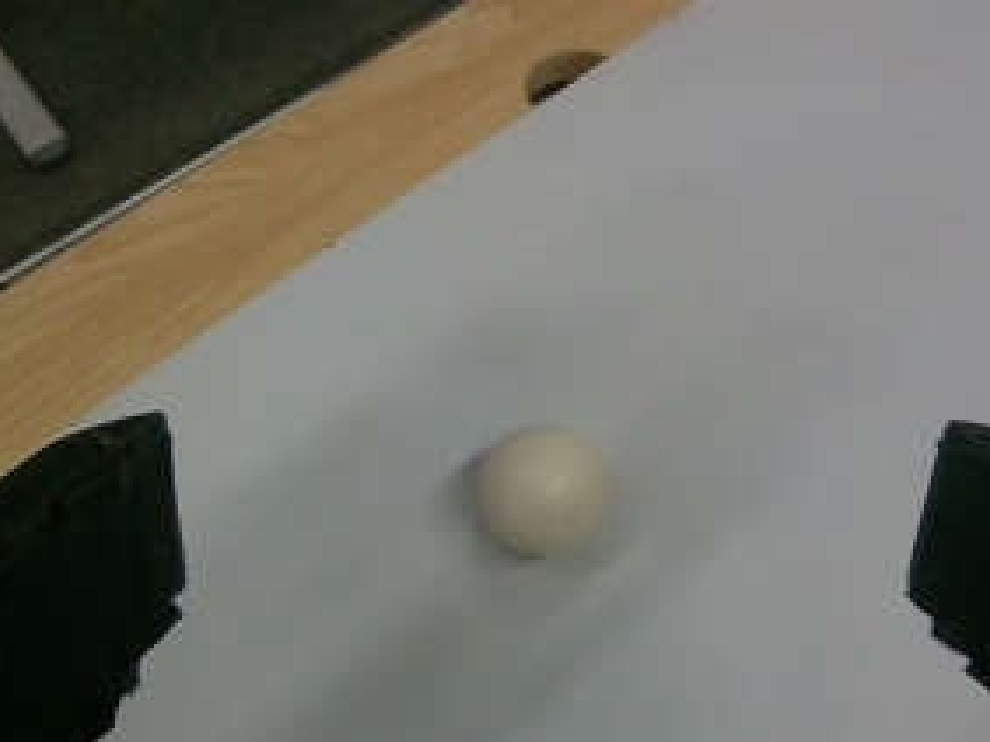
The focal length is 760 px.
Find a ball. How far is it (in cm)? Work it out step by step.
Location: (540, 491)
Endpoints: (470, 493), (610, 493)
Size in pixels = 610 - 470 = 140 px
Real size ≈ 4.3 cm
Distance = focal length × real size / size in pixels = 760 × 4.3 / 140 = 23.3 cm
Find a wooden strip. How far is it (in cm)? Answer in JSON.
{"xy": [138, 295], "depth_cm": 32.8}
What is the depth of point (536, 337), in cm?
28.3
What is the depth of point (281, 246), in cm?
33.5
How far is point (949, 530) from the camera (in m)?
0.08
